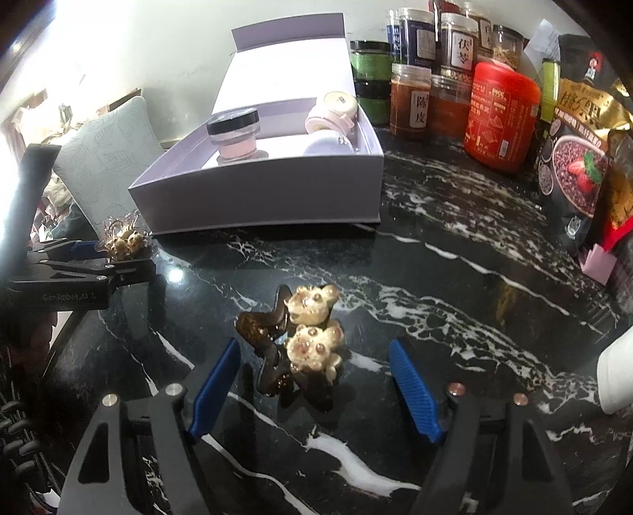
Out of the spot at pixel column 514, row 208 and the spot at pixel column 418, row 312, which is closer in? The spot at pixel column 418, row 312 is in front.
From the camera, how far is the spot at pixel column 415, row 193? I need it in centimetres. About 21.7 centimetres from the camera.
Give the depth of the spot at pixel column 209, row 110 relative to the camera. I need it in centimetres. Roughly 64.3 centimetres from the viewpoint.
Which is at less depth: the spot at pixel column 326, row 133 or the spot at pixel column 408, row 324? The spot at pixel column 408, row 324 is the nearer one.
